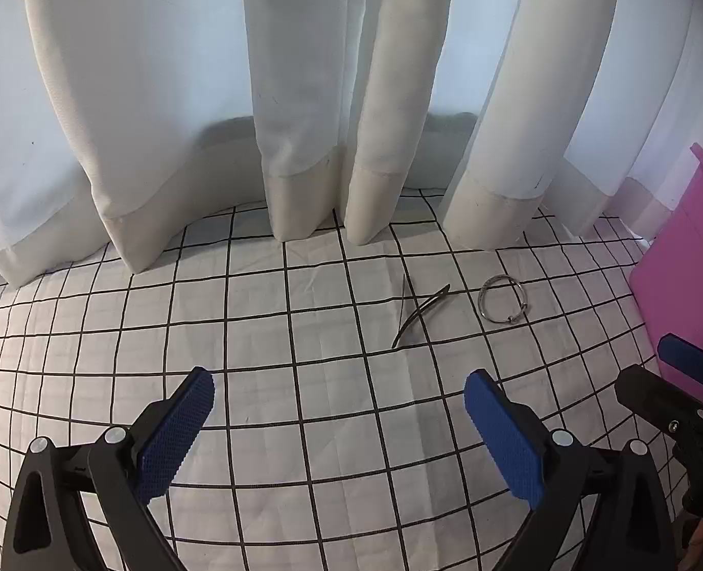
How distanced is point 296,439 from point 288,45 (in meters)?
0.22

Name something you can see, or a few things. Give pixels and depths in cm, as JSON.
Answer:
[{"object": "white cloth", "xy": [340, 431], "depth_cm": 17.3}]

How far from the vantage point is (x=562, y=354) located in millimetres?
211

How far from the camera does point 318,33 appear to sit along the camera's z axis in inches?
5.02

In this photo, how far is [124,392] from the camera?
169 millimetres

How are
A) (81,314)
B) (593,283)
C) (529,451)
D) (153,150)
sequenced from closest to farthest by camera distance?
(529,451), (153,150), (81,314), (593,283)

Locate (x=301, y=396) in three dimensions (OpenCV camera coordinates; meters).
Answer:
(-0.030, 0.069, 0.184)

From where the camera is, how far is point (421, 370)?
199 millimetres

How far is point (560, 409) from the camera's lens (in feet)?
0.60

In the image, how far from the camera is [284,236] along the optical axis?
0.25 m

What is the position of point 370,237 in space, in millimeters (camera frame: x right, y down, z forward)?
(15, -39, 251)

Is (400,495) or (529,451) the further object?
(400,495)

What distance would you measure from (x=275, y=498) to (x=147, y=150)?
236 millimetres

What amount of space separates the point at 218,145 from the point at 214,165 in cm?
1.8

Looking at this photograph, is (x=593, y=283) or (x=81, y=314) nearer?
(x=81, y=314)

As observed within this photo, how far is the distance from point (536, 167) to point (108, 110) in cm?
28.1

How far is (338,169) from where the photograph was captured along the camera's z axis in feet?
0.75

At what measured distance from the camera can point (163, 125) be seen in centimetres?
16.8
